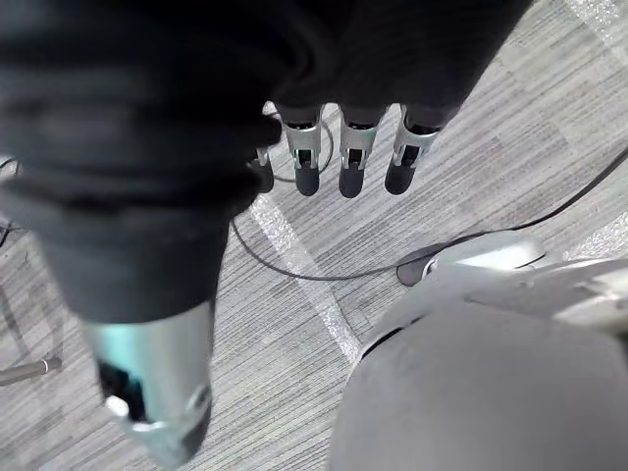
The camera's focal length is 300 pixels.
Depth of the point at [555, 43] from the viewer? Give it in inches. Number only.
20.6

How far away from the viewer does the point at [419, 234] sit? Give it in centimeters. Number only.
58.5

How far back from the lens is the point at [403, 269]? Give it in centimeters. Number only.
58.8

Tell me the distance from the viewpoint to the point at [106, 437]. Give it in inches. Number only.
28.9

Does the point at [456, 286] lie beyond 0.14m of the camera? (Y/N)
Y

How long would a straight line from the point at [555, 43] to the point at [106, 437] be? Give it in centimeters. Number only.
128.3

